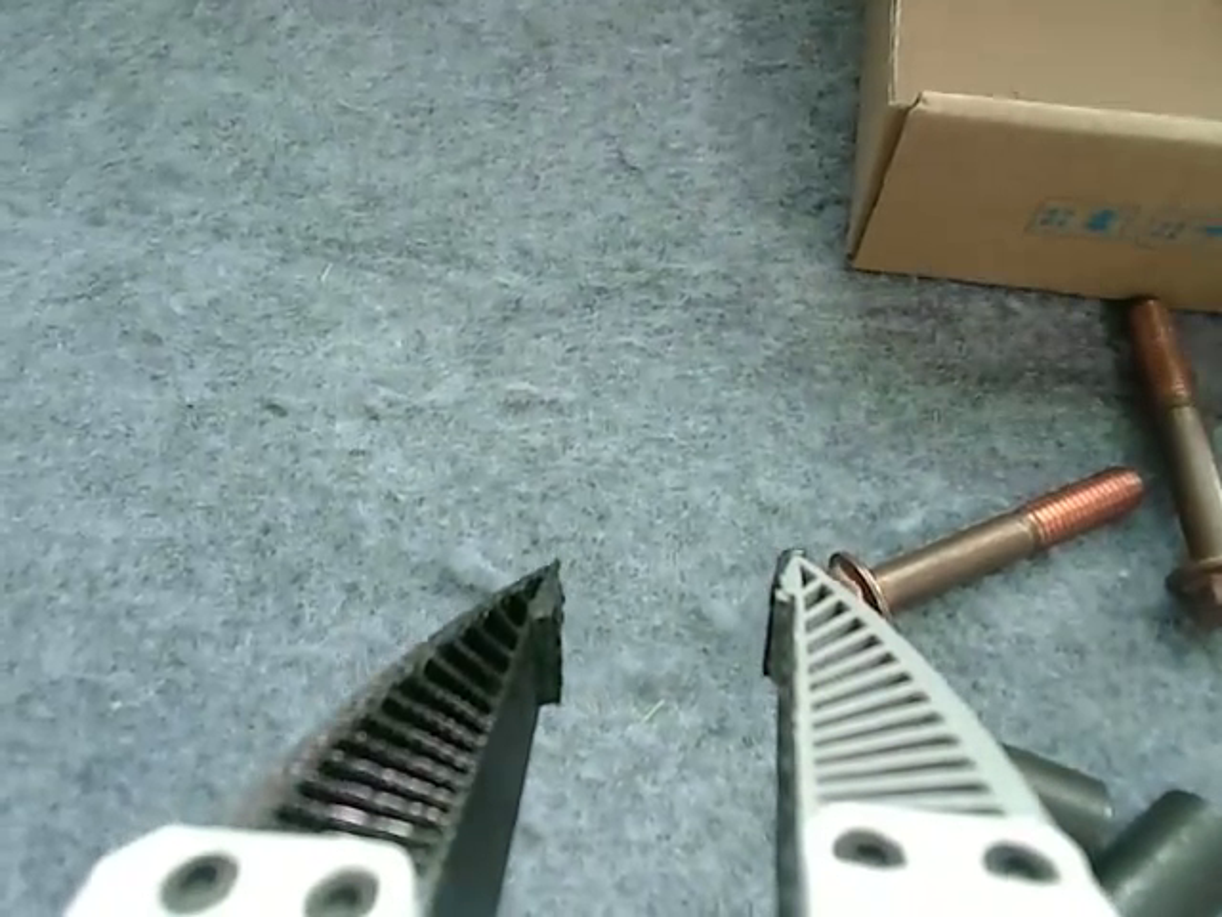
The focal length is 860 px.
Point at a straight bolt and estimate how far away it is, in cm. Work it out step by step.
Position in the image: (1194, 469)
Endpoints: (1158, 303), (1210, 625)
Apparent span = √((1210 - 1158)² + (625 - 303)²) = 326 px
Physical span ≈ 7.2 cm
Depth = focal length · physical span / apparent span = 860 · 7.2 / 326 = 19.0 cm
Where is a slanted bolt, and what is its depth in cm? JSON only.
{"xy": [991, 539], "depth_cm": 17.4}
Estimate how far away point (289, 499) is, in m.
0.197
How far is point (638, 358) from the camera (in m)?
0.207
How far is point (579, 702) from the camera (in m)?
0.175
